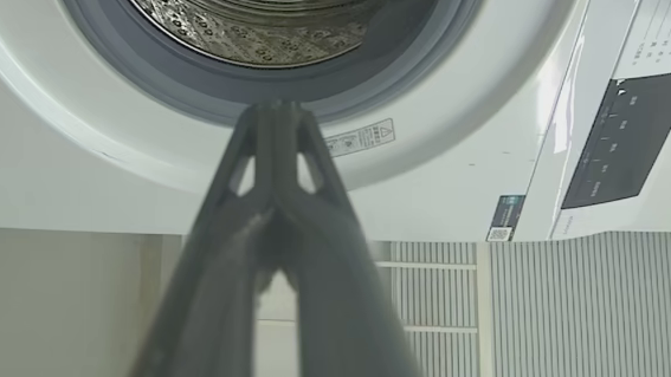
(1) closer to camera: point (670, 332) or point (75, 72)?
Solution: Point (75, 72).
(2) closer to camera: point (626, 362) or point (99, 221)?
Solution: Point (99, 221).
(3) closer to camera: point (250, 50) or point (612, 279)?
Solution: Point (250, 50).
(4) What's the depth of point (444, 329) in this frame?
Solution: 1.84m.
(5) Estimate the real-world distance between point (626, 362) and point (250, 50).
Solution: 1.70m.
